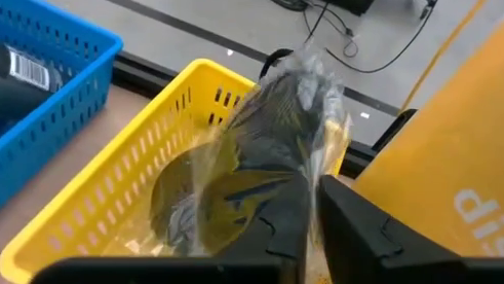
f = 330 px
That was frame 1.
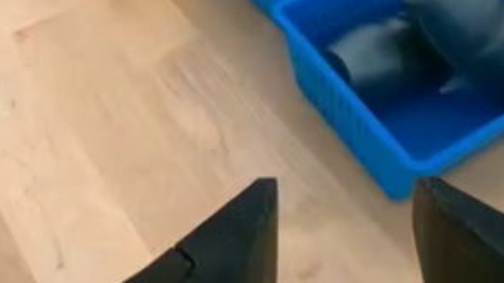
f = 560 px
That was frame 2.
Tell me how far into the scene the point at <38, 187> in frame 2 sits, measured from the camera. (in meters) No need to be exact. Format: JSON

{"value_m": 0.28}

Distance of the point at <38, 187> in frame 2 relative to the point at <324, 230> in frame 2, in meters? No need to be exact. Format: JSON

{"value_m": 0.14}

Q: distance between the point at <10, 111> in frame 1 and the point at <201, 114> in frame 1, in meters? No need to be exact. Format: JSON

{"value_m": 0.11}

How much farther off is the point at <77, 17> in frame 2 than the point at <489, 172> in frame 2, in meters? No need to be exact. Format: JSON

{"value_m": 0.06}

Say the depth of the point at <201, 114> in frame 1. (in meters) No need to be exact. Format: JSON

{"value_m": 0.25}

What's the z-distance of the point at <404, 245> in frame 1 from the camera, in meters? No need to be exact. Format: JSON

{"value_m": 0.06}

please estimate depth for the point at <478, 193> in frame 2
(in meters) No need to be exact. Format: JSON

{"value_m": 0.28}

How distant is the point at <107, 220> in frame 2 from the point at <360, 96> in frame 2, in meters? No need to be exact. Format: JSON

{"value_m": 0.14}

